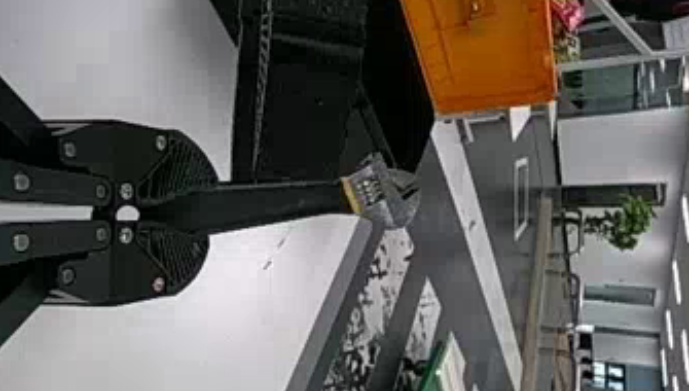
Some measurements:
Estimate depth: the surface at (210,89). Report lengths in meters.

0.505 m.

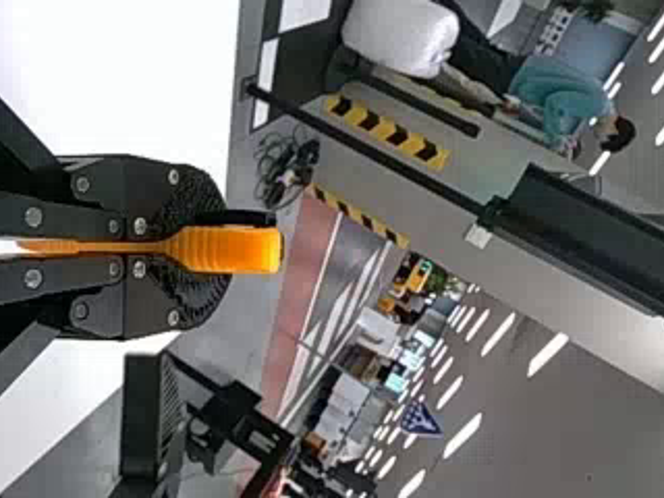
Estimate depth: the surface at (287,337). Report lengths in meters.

4.951 m.

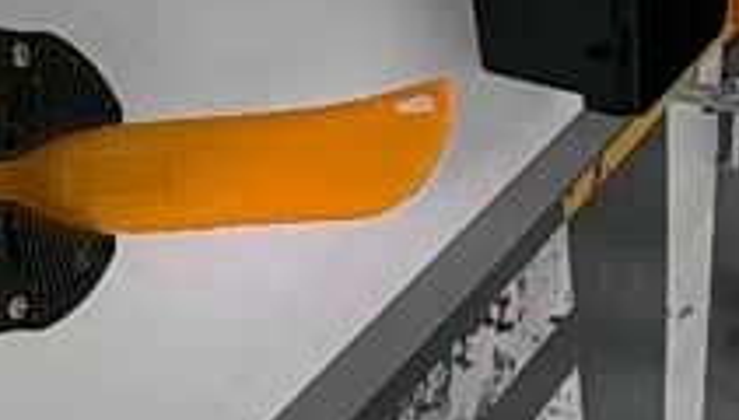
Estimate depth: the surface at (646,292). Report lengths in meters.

3.478 m.

